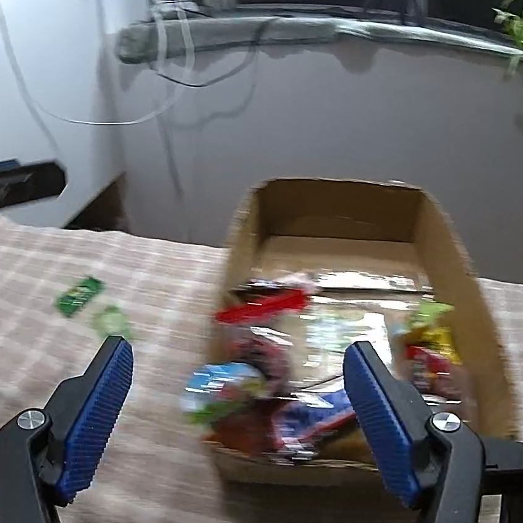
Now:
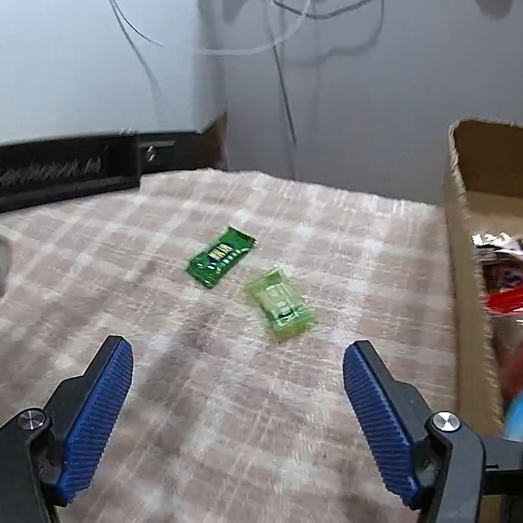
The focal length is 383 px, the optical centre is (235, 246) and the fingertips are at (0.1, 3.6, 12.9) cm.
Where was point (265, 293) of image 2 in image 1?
[104, 319]
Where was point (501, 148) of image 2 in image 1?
[311, 198]
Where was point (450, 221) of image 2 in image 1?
[231, 261]
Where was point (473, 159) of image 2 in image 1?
[285, 210]
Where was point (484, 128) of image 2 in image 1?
[291, 184]
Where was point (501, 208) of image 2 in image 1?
[308, 248]
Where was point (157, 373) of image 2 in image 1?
[31, 374]
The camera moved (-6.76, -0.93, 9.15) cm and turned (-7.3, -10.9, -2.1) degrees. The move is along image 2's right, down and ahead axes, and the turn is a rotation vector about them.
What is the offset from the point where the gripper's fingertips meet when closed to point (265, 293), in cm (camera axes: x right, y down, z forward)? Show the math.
Same point in image 1: (104, 319)
Lens distortion: too large to triangulate
Estimated depth ~ 22.0 cm
Right of the camera = (x - centre x) * depth / focal length = (265 - 235) * 22.0 / 383 = 1.7 cm
Down from the camera = (y - centre y) * depth / focal length = (293 - 246) * 22.0 / 383 = 2.7 cm
Offset = (right, down, depth) - fingertips = (1.7, 2.7, 22.0) - (0.1, 3.6, 12.9) = (1.6, -0.9, 9.1) cm
Between the fingers? no
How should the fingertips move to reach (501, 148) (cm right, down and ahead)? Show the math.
Same point in image 1: (311, 198)
Lens distortion: too large to triangulate
Estimated depth ~ 23.0 cm
Right of the camera ~ 20.1 cm
Down from the camera ~ -7.4 cm
Offset = (right, down, depth) - fingertips = (20.1, -7.4, 23.0) - (0.1, 3.6, 12.9) = (20.0, -11.0, 10.1) cm
Between the fingers? no
